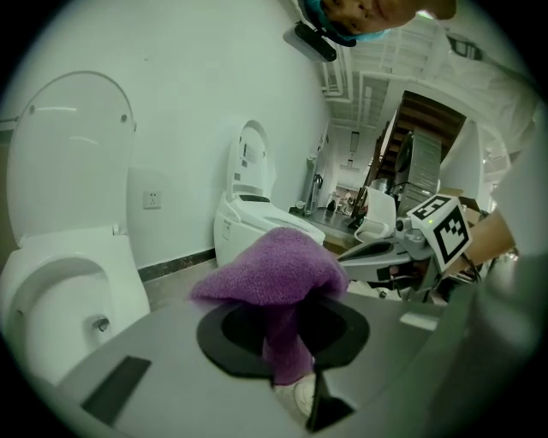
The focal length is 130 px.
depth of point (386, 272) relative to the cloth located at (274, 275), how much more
5.1 centimeters.
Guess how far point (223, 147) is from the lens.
70.9 centimeters.
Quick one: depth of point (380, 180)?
204.2 centimeters.
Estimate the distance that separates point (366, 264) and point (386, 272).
2.8 centimeters.
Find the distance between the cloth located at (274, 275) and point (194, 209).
76.7 centimeters.
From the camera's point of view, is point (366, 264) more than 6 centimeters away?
Yes.
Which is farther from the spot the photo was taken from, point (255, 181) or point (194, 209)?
Point (255, 181).
